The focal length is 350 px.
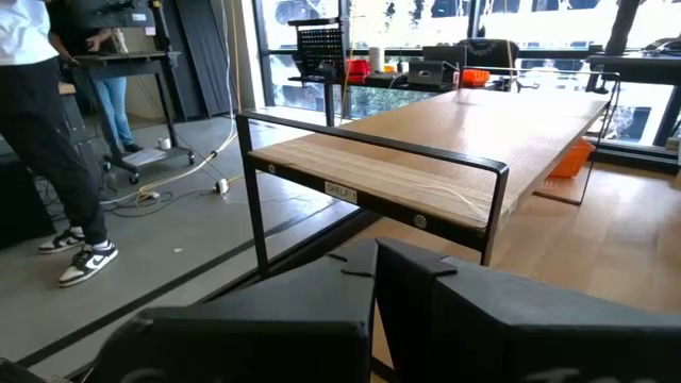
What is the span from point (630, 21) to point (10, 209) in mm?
3210

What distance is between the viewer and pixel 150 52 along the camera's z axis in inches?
111.99

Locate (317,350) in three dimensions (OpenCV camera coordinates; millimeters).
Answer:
(-3, 16, 36)

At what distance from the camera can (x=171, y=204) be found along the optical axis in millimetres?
2631

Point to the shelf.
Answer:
[425,163]

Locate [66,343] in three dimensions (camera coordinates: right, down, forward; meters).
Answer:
(-1.151, 0.612, 1.414)

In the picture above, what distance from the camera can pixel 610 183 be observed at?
56.9 centimetres

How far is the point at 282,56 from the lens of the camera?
194.11 inches

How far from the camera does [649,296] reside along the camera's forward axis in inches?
13.00

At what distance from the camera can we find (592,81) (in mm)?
1103

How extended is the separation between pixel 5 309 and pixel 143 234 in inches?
29.15

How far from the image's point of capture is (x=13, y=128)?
1566mm

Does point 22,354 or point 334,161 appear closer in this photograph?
point 334,161

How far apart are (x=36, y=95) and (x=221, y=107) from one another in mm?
3647

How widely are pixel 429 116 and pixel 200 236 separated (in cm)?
206.9

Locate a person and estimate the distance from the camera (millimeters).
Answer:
(48, 127), 1638 millimeters

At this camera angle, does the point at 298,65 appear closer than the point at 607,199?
No

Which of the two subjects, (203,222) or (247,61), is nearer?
(203,222)

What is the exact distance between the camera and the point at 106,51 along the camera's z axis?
2.70 meters
